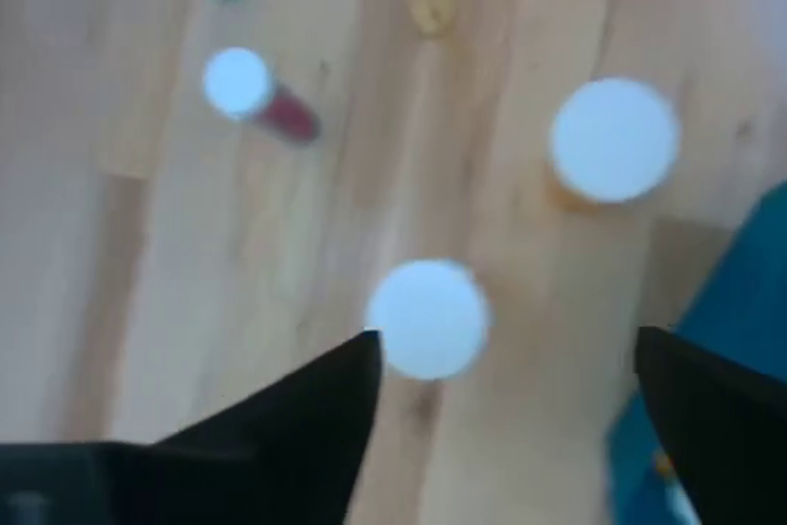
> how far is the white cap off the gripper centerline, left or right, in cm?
left 2.3cm
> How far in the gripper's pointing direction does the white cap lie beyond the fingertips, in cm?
roughly 6.1cm
